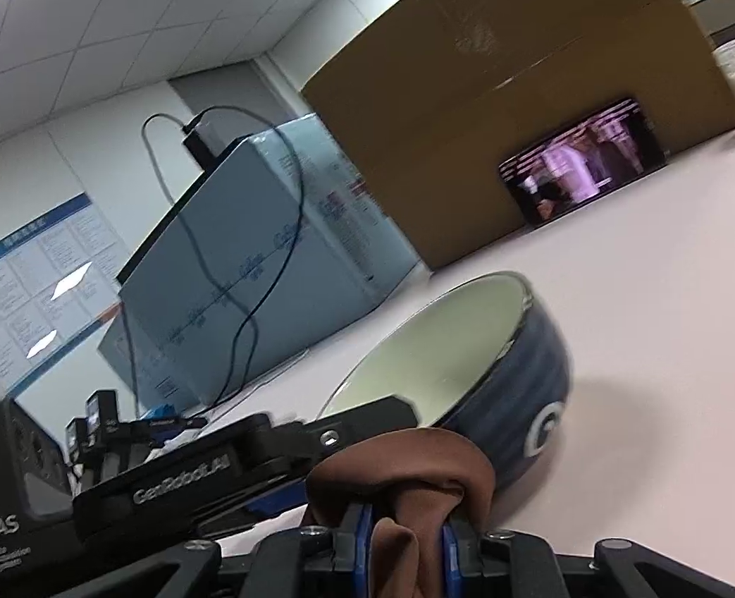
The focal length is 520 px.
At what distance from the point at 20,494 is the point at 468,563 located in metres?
0.171

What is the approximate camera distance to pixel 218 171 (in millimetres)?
698

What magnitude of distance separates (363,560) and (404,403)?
0.108 metres

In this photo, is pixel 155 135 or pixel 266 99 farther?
pixel 266 99

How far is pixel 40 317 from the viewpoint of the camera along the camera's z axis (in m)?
2.547

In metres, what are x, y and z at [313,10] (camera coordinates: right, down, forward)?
(-0.522, -2.641, 4.254)

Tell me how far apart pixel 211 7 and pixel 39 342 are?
248.9 centimetres

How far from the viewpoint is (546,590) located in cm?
6.6

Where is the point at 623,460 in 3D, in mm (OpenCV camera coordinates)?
(90, 55, 163)

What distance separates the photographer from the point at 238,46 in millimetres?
4108

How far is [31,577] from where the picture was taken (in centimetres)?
14.8

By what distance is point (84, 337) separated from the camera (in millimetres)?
2696

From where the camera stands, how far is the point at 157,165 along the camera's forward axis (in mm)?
3452

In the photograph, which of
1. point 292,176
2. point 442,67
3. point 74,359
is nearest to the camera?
point 442,67

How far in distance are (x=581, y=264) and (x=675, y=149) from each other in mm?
224

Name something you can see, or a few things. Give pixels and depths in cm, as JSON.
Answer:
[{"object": "bunched brown cloth", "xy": [402, 515], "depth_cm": 11.1}]

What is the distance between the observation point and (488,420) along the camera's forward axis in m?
0.163

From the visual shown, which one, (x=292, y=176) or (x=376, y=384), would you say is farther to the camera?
(x=292, y=176)
